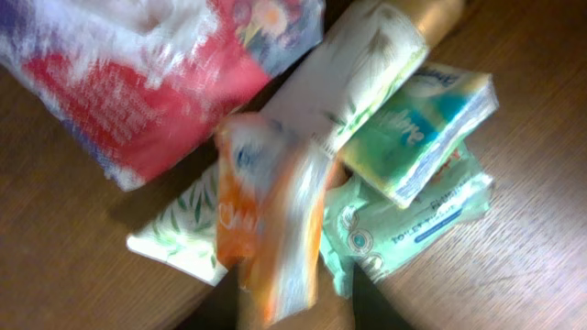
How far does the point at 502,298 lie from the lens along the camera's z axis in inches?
9.15

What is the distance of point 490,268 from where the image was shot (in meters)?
0.225

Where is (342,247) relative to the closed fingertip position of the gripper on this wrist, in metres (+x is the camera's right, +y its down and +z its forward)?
(0.031, 0.014, 0.081)

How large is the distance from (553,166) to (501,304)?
0.375 ft

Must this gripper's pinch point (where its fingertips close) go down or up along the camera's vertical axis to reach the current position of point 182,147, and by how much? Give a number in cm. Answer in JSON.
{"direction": "up", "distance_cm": 4.2}

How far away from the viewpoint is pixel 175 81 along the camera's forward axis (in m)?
0.118

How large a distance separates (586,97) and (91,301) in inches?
14.42

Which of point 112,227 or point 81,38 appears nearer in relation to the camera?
point 81,38

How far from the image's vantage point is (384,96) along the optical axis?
0.146 meters

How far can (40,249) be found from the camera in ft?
0.615

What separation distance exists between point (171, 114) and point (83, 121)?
35mm

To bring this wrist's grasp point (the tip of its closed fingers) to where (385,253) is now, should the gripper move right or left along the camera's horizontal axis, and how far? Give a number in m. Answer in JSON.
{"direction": "right", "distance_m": 0.054}

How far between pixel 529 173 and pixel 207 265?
23.2 centimetres

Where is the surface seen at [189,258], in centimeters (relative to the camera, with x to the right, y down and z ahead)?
(-6.0, 5.6, 17.4)

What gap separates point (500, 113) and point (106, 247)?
277 mm

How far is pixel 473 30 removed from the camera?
18.8 cm

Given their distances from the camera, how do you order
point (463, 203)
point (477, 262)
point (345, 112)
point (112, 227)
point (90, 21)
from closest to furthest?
point (90, 21) < point (345, 112) < point (463, 203) < point (112, 227) < point (477, 262)

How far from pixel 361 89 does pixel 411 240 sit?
0.294 feet

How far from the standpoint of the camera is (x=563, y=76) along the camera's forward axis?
0.200 meters

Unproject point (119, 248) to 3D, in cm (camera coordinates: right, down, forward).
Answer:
(-11.2, 5.5, 19.3)

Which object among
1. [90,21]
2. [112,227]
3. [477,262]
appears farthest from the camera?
[477,262]

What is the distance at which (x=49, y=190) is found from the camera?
18.1 cm

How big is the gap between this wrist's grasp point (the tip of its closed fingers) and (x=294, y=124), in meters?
0.078

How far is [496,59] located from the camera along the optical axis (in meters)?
0.193

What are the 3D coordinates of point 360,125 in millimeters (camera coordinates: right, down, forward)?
(35, -19, 148)

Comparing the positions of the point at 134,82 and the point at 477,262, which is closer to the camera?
the point at 134,82

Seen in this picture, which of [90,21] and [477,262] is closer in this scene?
[90,21]
